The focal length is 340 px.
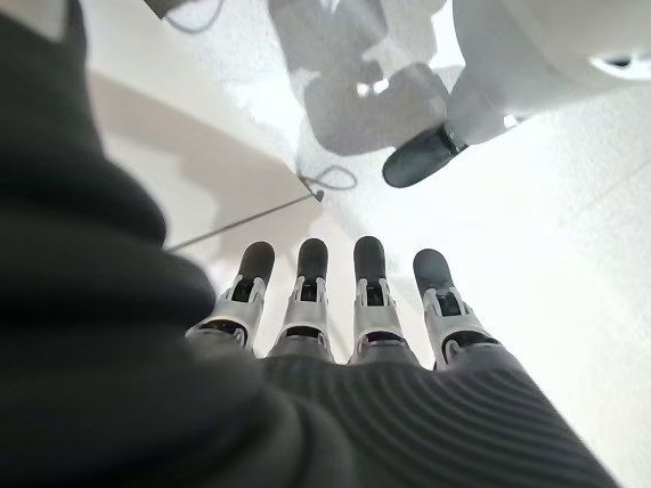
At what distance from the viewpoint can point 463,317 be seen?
0.10m

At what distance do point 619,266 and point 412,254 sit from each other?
30.1cm

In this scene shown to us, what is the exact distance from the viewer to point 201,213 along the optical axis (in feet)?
0.77

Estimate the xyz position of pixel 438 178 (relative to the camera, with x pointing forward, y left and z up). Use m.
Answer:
(0.545, -0.176, 0.102)

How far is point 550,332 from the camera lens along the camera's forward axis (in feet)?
1.83

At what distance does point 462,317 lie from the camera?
9.7 cm

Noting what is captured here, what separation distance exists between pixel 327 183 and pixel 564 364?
19.28 inches

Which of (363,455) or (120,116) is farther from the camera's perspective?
(120,116)

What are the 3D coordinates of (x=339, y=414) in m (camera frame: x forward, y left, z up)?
(0.060, -0.002, -0.031)

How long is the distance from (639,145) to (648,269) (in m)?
0.18

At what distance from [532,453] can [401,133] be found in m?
0.54

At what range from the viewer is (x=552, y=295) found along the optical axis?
54.9cm

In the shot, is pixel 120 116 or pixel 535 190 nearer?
pixel 120 116

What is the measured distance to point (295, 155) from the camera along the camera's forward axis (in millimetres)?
571

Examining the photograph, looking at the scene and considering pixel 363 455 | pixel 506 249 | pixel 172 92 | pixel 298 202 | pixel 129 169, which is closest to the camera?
pixel 363 455

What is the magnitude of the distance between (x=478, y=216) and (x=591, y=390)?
346 mm

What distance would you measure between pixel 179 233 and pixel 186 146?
120 mm

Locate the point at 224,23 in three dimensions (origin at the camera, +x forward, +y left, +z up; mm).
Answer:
(552, 164, 355)

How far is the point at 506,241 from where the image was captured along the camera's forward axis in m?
0.55

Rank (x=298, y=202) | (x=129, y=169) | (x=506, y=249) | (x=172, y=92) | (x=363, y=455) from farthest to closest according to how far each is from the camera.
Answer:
(x=506, y=249) → (x=298, y=202) → (x=172, y=92) → (x=129, y=169) → (x=363, y=455)

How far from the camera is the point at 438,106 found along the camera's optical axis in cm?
52.6

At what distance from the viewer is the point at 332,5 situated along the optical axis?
52.4cm

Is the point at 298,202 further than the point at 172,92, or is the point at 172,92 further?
the point at 298,202
